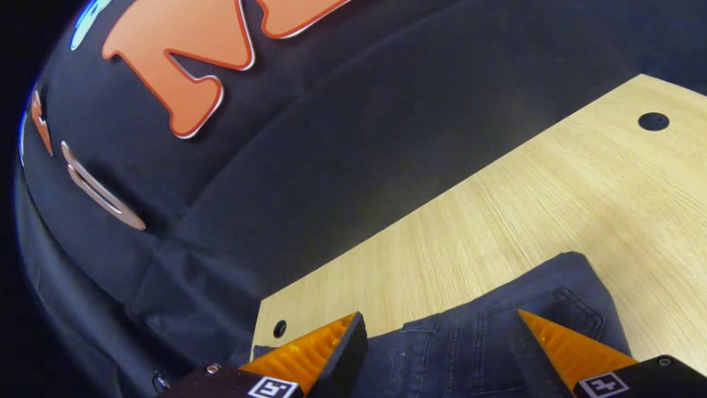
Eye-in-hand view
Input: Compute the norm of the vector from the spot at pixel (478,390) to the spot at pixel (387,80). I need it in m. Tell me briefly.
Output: Around 0.415 metres, point to point.
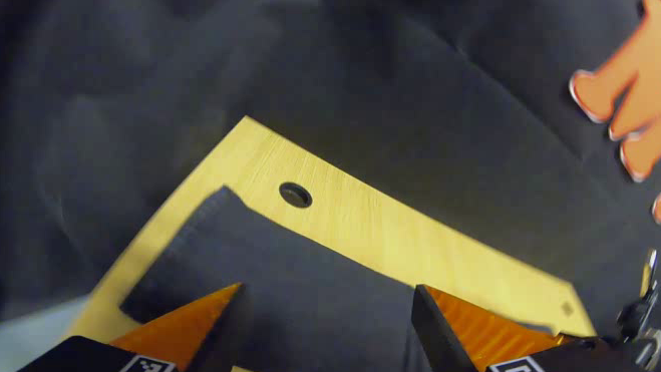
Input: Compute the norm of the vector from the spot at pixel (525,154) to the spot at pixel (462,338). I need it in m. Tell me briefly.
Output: Around 0.491 metres, point to point.
